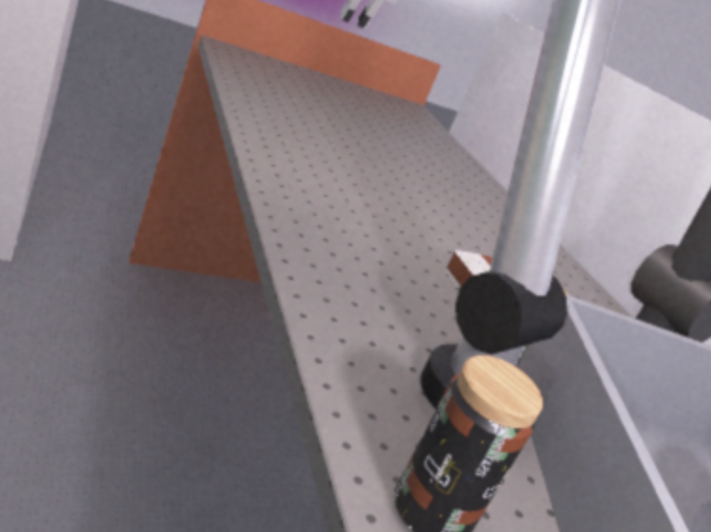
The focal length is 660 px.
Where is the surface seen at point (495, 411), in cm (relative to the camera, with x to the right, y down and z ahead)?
(10.0, 10.2, 47.3)

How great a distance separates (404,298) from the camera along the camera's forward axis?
0.854 m

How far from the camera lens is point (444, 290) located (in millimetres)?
913

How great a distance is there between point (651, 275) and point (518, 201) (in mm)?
368

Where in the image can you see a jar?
(467,449)

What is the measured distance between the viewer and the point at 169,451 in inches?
56.13

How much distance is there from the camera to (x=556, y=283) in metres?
0.660

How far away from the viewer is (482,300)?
24.94 inches

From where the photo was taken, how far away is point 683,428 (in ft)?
2.651

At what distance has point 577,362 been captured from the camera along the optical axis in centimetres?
65.1

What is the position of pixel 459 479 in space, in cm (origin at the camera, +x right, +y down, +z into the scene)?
(7.8, 15.6, 49.9)

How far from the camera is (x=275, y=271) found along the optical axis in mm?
796
